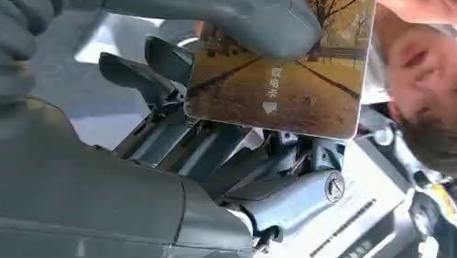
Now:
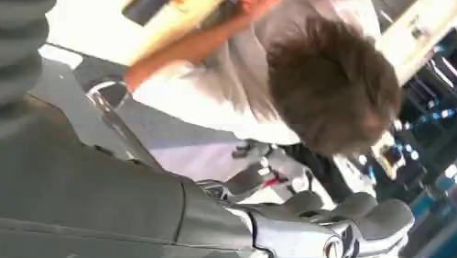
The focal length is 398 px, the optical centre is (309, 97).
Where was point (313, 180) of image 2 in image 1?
[397, 132]
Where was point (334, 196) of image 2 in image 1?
[420, 149]
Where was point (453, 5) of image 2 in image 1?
out of view
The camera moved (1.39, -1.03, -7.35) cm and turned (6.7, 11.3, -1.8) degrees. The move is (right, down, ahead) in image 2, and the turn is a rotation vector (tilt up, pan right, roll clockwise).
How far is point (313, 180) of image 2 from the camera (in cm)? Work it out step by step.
Match in image 1: (397, 132)
Lens distortion: small
With the camera's turn undone = (397, 132) rotated by (-6.7, -11.3, 1.8) degrees = (316, 180)
Parallax in x = 316 - 313 = 3 px, too small to triangulate
Depth by eye ~ 192.8 cm
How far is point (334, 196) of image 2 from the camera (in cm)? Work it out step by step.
Match in image 1: (420, 149)
Lens distortion: small
With the camera's turn undone = (420, 149) rotated by (-6.7, -11.3, 1.8) degrees = (338, 197)
Parallax in x = 338 - 334 = 4 px, too small to triangulate
Depth by eye ~ 192.6 cm
